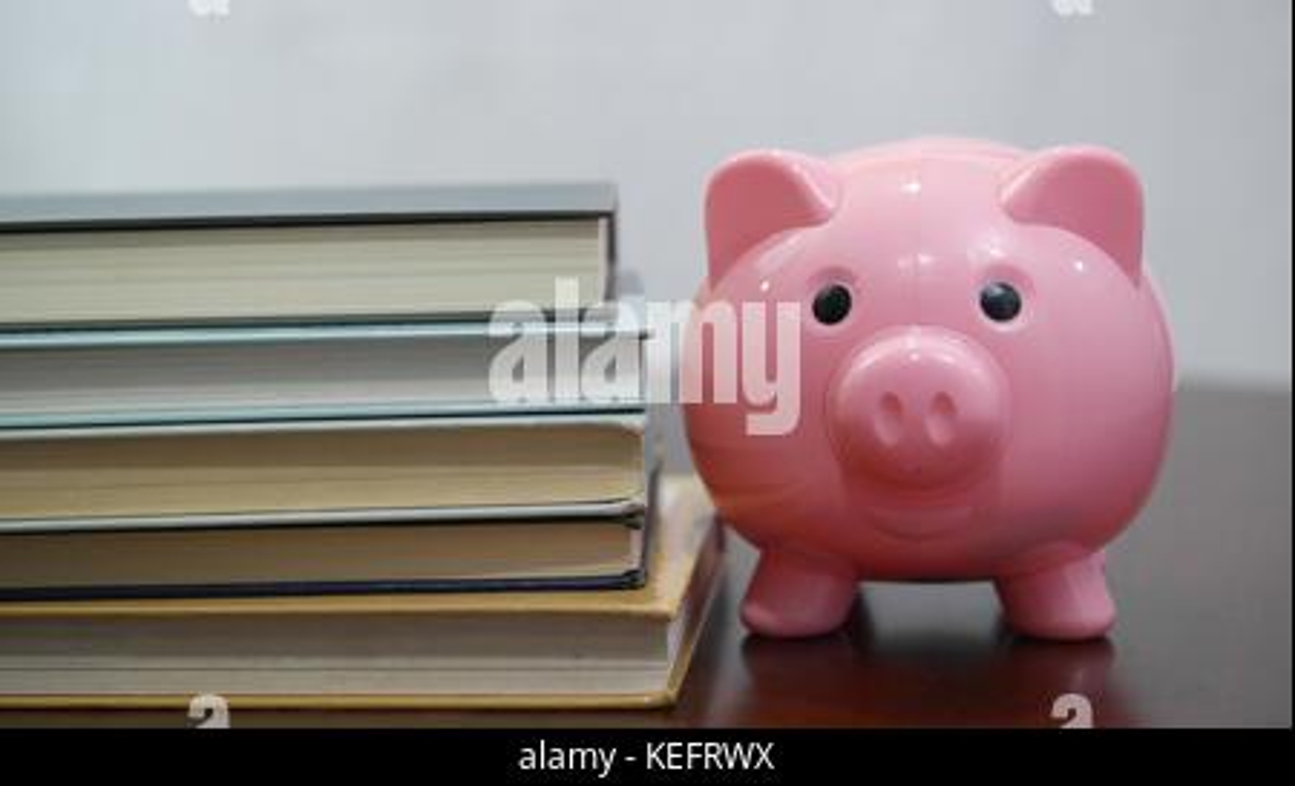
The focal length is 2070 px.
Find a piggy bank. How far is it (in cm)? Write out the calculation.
Pixel: (930, 375)
Edge pixels: (856, 156), (1017, 629)
Size in pixels = sqrt((1017 - 856)^2 + (629 - 156)^2) = 500 px
Actual size ≈ 13.2 cm
Depth = focal length * actual size / size in pixels = 2070 * 13.2 / 500 = 54.6 cm
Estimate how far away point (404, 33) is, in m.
0.573
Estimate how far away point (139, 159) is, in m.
0.573
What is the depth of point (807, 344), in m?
0.545
